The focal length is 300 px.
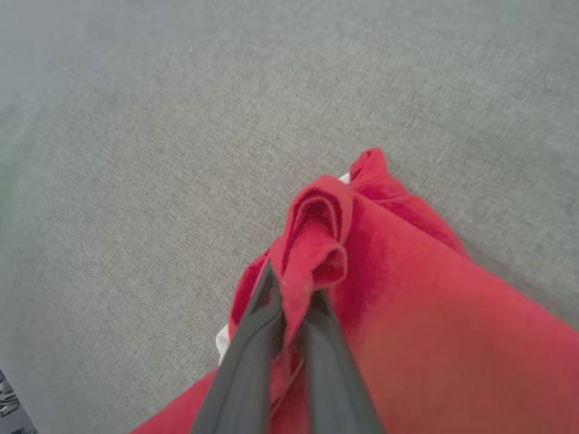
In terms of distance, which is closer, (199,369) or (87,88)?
(199,369)

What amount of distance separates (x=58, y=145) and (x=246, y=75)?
6.28 inches

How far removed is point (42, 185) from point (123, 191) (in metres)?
0.084

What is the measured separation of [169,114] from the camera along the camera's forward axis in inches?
7.77

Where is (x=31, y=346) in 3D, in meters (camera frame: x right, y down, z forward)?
(-0.183, 0.092, 0.199)

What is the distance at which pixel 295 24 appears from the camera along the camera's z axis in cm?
19.4

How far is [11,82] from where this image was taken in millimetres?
271

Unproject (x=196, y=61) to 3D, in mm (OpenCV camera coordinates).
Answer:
(-65, -109, 204)

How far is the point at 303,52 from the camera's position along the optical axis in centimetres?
18.5

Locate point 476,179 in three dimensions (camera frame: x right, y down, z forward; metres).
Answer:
(0.090, -0.018, 0.142)

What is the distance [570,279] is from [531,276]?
16 millimetres

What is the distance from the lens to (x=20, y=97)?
258mm

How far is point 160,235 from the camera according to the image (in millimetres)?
178

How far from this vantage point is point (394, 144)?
155 millimetres

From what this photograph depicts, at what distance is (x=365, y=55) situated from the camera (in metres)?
0.175

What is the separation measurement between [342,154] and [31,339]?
247 millimetres

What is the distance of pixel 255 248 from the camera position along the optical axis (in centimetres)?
16.0

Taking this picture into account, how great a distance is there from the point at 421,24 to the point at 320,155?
10.3cm

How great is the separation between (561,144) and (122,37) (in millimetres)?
307

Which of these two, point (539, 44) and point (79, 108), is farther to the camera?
point (79, 108)
